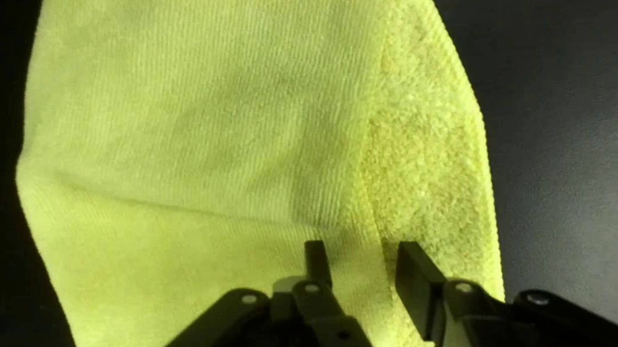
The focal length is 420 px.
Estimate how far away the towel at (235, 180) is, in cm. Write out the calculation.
Actual size ≈ 18.9 cm
Edges: (22, 206), (486, 151)
Apparent size = sqrt((486 - 22)^2 + (206 - 151)^2) = 467 px
Depth = focal length * actual size / apparent size = 420 * 18.9 / 467 = 17.0 cm
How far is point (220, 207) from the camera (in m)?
0.17
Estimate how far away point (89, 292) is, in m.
0.20
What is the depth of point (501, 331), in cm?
9.9
